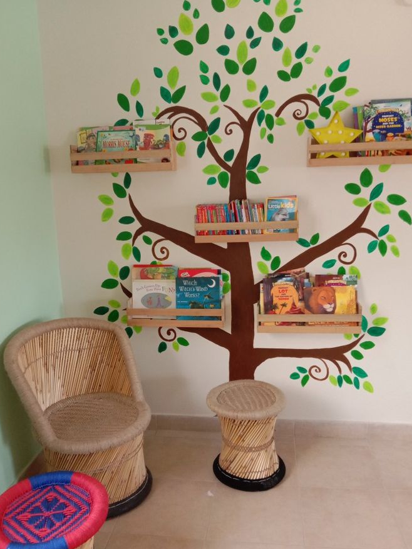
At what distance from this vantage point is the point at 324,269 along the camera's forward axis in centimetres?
260

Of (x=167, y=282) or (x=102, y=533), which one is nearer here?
(x=102, y=533)

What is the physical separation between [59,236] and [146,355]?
0.85 metres

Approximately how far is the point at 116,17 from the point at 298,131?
110cm

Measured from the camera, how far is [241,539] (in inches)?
79.3

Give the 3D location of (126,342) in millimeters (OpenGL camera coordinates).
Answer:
(-406, -347, -2463)

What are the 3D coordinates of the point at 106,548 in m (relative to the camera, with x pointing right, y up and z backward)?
(-0.41, -1.14, -1.98)

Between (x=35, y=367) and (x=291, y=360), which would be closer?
(x=35, y=367)

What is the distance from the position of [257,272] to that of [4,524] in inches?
65.5

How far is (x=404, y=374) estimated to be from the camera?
8.73ft

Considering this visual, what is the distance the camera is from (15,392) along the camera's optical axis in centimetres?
232

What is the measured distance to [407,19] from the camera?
233cm

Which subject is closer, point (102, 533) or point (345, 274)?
point (102, 533)

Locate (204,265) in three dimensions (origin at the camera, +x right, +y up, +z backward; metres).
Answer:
(-0.01, 0.05, -2.69)

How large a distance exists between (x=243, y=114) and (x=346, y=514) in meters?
1.99

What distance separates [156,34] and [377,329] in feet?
6.35

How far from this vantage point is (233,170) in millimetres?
2569

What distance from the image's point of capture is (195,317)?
2.66 metres

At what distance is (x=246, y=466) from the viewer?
2.33m

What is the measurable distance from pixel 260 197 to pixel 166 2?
1.08 m

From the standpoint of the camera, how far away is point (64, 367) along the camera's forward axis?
8.07ft
